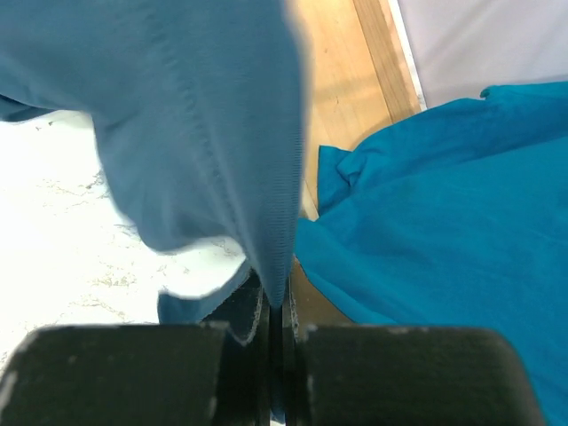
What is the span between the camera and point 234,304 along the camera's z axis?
0.295 feet

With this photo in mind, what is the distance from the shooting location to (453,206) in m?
0.324

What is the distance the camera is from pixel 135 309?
1.325 feet

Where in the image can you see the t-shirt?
[204,115]

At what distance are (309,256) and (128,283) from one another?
0.217 m

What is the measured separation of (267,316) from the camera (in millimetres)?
85

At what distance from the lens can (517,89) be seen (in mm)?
399

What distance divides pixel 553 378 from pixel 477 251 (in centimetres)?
11.4

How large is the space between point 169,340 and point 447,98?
619mm

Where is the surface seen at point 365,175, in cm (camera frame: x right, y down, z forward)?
(11.8, -5.5, 49.6)

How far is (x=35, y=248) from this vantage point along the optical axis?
0.362 metres

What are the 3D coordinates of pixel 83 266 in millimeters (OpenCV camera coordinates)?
(-220, 58, 381)

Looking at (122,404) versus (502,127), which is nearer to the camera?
(122,404)

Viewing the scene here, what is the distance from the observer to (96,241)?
0.385 meters

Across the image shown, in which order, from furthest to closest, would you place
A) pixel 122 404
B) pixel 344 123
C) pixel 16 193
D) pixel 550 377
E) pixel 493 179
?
pixel 344 123
pixel 16 193
pixel 493 179
pixel 550 377
pixel 122 404

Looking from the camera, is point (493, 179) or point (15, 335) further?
point (15, 335)

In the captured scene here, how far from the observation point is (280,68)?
0.455 ft

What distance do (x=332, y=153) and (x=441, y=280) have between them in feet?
0.921
